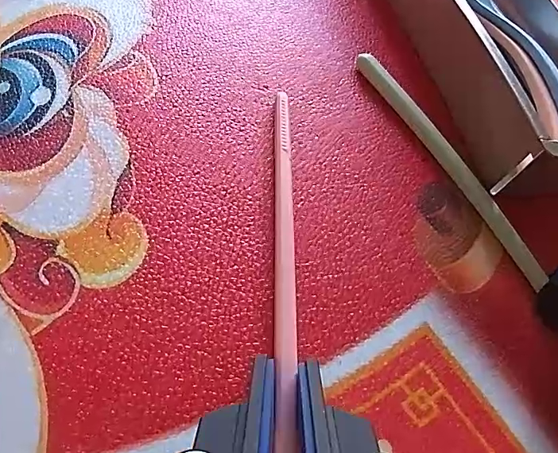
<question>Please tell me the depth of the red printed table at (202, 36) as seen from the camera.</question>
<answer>Roughly 185 mm</answer>
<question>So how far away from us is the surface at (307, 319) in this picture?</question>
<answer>Roughly 140 mm</answer>
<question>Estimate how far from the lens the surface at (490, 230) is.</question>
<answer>Roughly 176 mm</answer>
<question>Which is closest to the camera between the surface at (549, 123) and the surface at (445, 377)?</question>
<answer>The surface at (445, 377)</answer>
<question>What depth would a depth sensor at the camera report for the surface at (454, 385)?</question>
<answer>Roughly 141 mm</answer>
